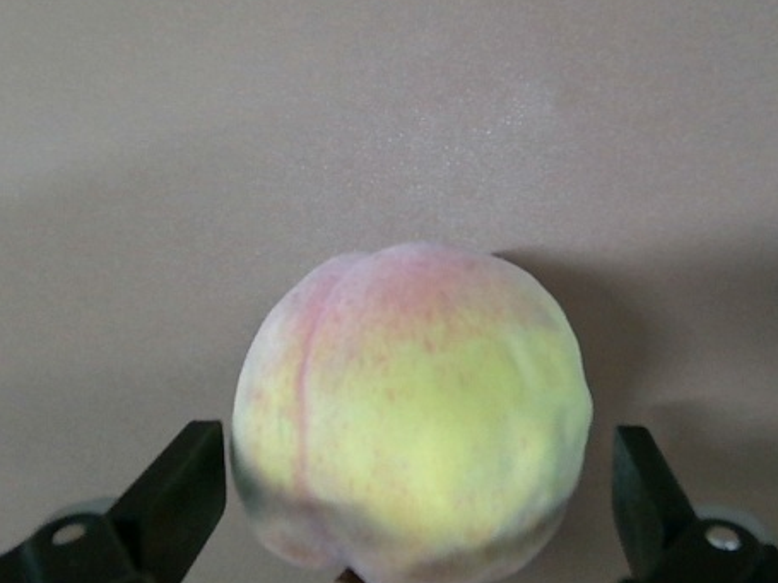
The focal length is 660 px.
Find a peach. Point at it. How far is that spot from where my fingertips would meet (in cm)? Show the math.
Where the fingertips would meet: at (424, 440), depth ≈ 16.4 cm
Peach: at (412, 418), depth ≈ 12.1 cm
Forward = object depth - fingertip depth = 12.1 - 16.4 = -4.3 cm
Right of the fingertips ≈ 0.1 cm
Down from the fingertips ≈ -2.0 cm
Total distance = √(forward² + right² + down²) = √((-4.3)² + 0.1² + (-2.0)²) = 4.7 cm
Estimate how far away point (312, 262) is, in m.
0.208
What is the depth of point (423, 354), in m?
0.126
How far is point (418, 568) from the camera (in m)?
0.121
